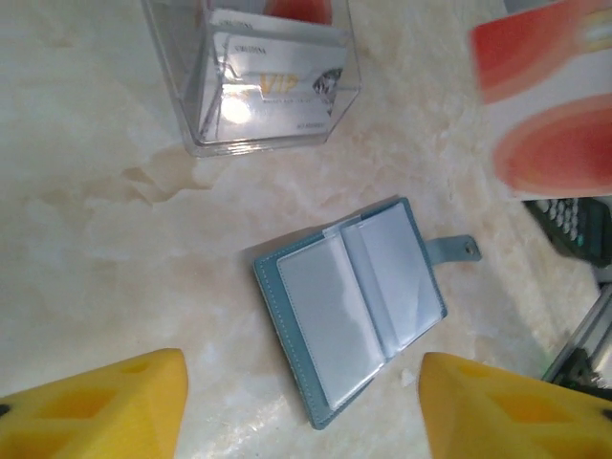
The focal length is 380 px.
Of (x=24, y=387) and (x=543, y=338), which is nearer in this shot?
(x=24, y=387)

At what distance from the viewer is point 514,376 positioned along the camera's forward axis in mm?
77

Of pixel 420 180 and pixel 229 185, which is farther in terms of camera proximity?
pixel 420 180

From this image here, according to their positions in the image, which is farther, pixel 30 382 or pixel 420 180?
pixel 420 180

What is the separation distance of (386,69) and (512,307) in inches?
10.67

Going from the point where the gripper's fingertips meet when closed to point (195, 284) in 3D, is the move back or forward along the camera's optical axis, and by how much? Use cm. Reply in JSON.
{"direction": "forward", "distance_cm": 10.0}

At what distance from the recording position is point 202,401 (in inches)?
7.24

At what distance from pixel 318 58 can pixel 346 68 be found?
2.3 cm

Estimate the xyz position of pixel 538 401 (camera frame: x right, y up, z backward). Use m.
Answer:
(0.045, -0.032, -0.070)

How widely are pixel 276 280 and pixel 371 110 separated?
178 mm

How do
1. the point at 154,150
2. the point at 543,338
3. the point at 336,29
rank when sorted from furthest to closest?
the point at 543,338, the point at 336,29, the point at 154,150

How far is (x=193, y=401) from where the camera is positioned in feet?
0.59

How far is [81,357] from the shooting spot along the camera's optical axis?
0.16 meters

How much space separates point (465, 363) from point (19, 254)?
0.17 metres

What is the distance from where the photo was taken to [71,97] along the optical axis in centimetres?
17.6

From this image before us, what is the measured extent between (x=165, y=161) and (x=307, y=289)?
0.11 meters

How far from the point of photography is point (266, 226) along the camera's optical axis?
8.94 inches

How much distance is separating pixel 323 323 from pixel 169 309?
0.09 meters

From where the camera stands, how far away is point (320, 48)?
215mm

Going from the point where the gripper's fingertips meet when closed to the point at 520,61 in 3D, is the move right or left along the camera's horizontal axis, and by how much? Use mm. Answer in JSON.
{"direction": "right", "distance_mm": 52}

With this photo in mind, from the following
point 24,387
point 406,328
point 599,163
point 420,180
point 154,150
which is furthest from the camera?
point 420,180

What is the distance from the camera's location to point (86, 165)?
0.17 metres

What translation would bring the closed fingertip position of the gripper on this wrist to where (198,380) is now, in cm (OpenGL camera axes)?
(-5.1, -3.8, -9.1)

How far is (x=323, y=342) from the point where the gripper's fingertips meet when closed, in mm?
133

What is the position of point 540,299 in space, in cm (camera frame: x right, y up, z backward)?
(28.0, -7.8, -43.2)

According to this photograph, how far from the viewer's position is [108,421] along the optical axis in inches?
2.37

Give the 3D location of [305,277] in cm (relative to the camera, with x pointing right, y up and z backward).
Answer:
(0.4, -2.7, -22.6)
